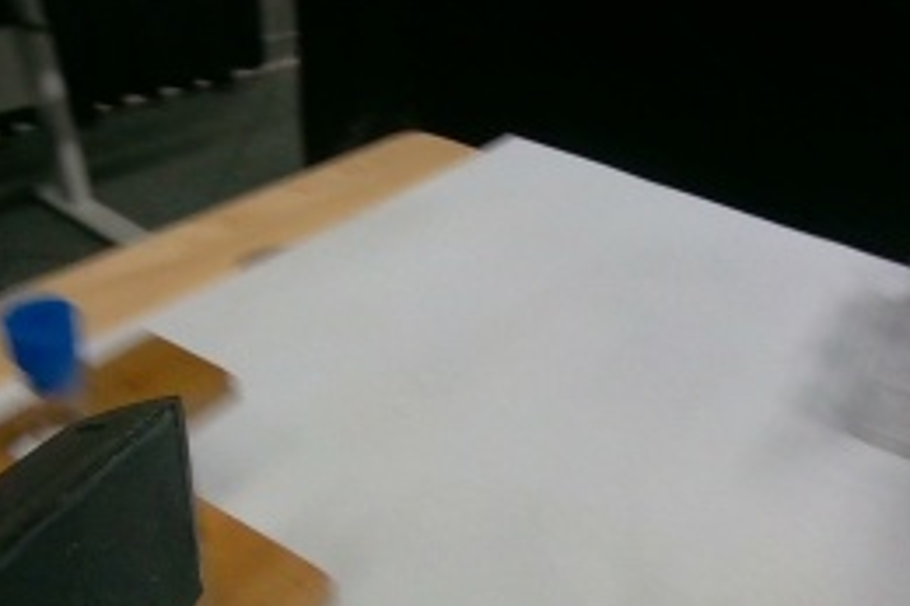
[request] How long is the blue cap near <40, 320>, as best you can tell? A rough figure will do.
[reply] 0.02 meters
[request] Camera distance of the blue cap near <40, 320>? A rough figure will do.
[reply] 0.17 meters
